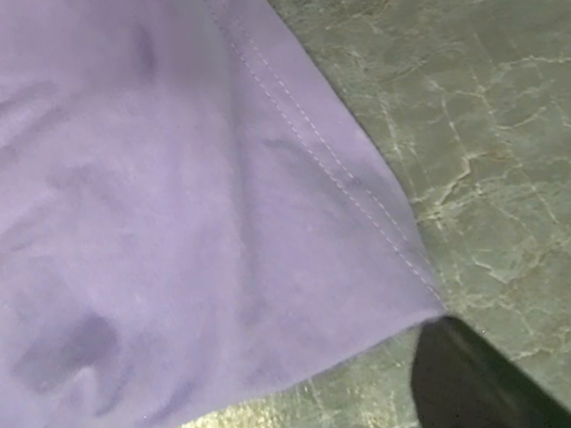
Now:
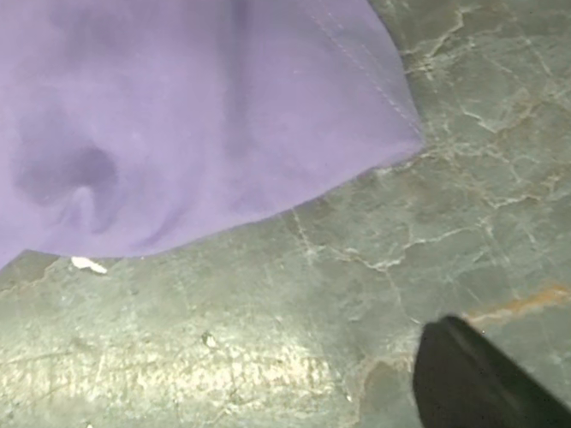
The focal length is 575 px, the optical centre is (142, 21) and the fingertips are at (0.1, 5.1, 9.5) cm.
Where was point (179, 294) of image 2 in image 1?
out of view
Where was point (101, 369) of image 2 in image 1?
out of view
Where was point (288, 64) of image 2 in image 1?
[301, 221]
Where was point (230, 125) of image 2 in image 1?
[244, 290]
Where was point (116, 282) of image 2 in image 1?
out of view
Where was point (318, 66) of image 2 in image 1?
[331, 224]
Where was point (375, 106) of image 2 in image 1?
[393, 269]
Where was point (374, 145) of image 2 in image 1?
[394, 313]
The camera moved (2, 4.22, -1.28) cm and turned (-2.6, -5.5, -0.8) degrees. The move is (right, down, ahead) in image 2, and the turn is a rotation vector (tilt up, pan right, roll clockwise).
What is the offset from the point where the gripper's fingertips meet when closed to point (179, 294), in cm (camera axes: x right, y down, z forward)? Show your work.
In image 1: out of view, so can't triangulate
Depth ~ 22.1 cm
Right of the camera ~ 1.4 cm
Down from the camera ~ 9.8 cm
From the fingertips = (right, down, depth) - fingertips = (1.4, 9.8, 22.1) - (0.1, 5.1, 9.5) = (1.3, 4.7, 12.6) cm
Is that point where the fingertips would close? no
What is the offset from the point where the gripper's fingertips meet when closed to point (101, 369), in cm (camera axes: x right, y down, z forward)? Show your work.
In image 1: out of view, so can't triangulate
Depth ~ 22.4 cm
Right of the camera ~ -1.6 cm
Down from the camera ~ 12.7 cm
From the fingertips = (right, down, depth) - fingertips = (-1.6, 12.7, 22.4) - (0.1, 5.1, 9.5) = (-1.7, 7.6, 12.9) cm
Is that point where the fingertips would close? no
